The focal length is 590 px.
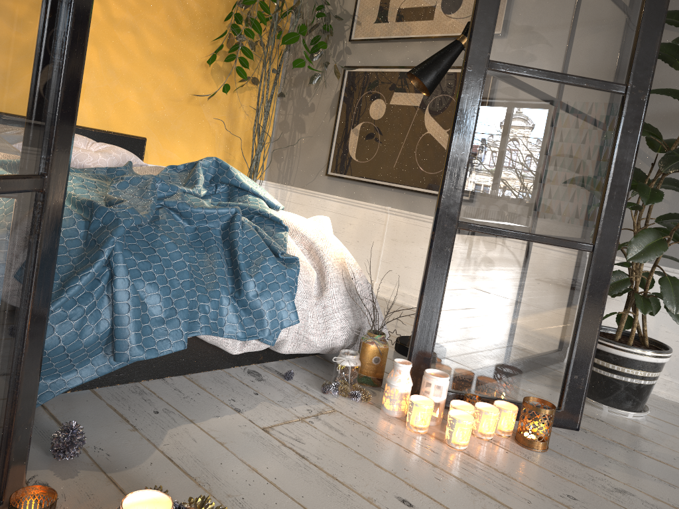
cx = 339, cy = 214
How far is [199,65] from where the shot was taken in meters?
4.23

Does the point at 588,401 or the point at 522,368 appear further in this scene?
the point at 588,401

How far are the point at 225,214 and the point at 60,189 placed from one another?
3.33ft

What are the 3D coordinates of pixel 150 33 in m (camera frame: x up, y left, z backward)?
(1.21, 1.26, -3.92)

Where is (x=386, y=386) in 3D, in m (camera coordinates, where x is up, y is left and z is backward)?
(-0.58, -0.16, -1.97)

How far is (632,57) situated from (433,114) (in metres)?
1.77

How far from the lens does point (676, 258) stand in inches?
98.8

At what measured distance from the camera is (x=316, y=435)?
171cm

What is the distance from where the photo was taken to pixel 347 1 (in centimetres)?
435

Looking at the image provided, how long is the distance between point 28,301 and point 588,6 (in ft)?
6.19

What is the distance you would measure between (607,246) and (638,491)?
767 mm

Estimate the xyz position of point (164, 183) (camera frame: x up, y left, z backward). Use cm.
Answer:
(11, 61, -205)

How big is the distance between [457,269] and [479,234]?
14 centimetres

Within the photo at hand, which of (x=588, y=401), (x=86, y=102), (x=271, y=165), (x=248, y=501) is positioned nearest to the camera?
(x=248, y=501)

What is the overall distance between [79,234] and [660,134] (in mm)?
2219

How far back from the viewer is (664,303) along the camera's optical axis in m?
2.19

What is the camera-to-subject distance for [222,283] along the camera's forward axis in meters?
1.91

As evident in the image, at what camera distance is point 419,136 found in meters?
3.79

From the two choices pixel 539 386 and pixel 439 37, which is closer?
pixel 539 386

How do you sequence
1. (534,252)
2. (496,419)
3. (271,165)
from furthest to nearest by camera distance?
1. (271,165)
2. (534,252)
3. (496,419)

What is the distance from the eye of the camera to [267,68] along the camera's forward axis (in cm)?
466

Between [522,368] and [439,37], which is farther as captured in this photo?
[439,37]

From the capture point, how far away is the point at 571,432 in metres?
2.08
